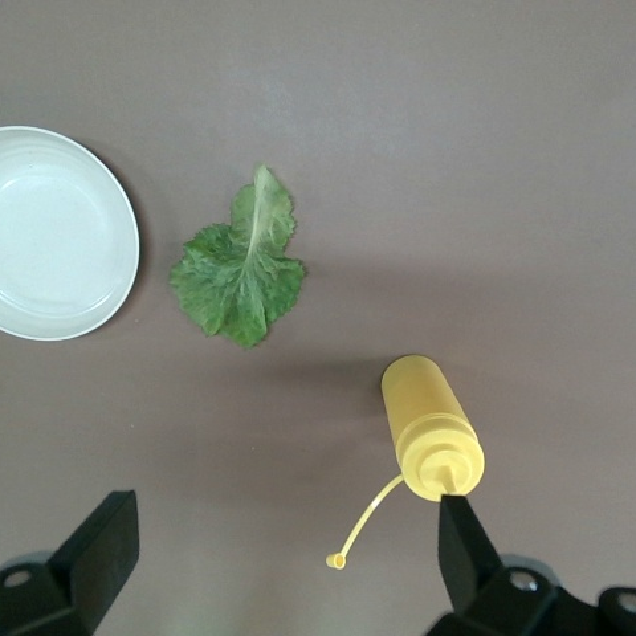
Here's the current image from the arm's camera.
Would at least one of these be false in the camera view: 'the yellow squeeze bottle located at x=437, y=449 is right of the gripper', 'the gripper is left of the yellow squeeze bottle located at x=437, y=449'? no
If you slide a sheet of paper down over the printed photo from its top edge, which of the yellow squeeze bottle located at x=437, y=449 or the leaf gets hidden first? the leaf
After mirroring the image left-to-right, is the yellow squeeze bottle located at x=437, y=449 on the left or right side? left
